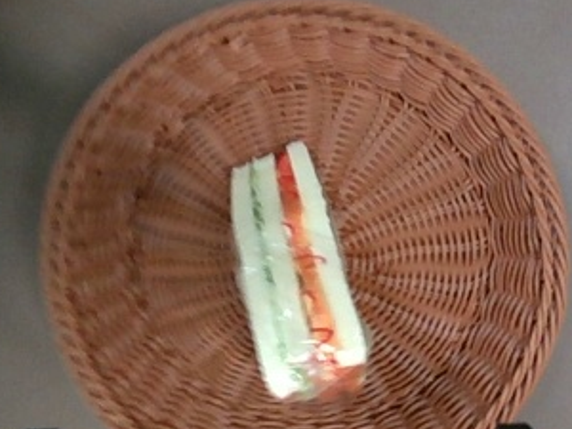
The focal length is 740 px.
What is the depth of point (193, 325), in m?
0.45
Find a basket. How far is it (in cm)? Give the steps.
Position in the image: (433, 164)
Edges: (44, 256), (569, 256)
Size in pixels = 569 - 44 = 525 px
Actual size: about 29.0 cm
Depth = focal length * actual size / size in pixels = 740 * 29.0 / 525 = 40.9 cm
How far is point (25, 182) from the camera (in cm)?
46.1
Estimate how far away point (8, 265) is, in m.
0.47
